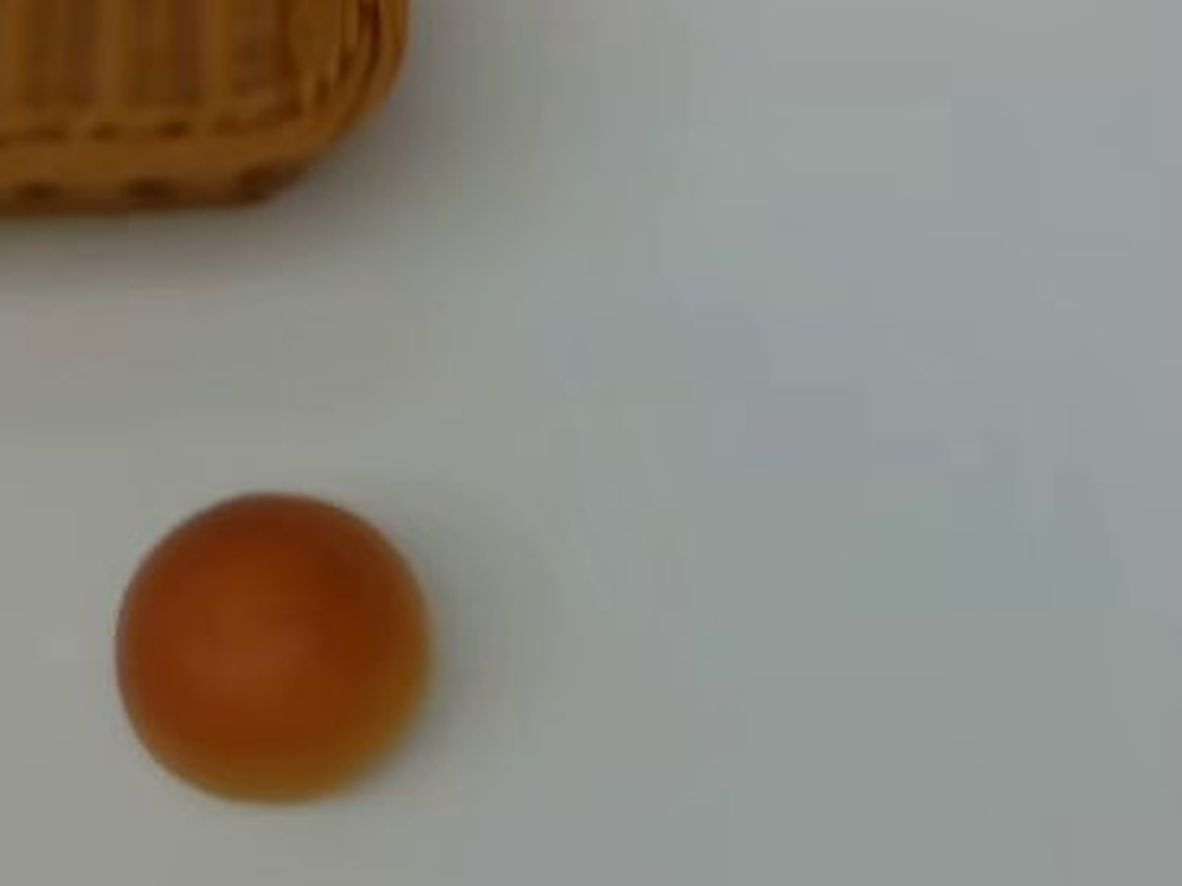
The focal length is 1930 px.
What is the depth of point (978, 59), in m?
0.49
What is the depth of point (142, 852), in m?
0.41
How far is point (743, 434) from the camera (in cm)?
44.7
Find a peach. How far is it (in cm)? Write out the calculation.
Position in the image: (274, 643)
Endpoints: (117, 648), (432, 648)
Apparent size = 432 - 117 = 315 px
Real size ≈ 6.4 cm
Depth = focal length · real size / apparent size = 1930 · 6.4 / 315 = 39.2 cm
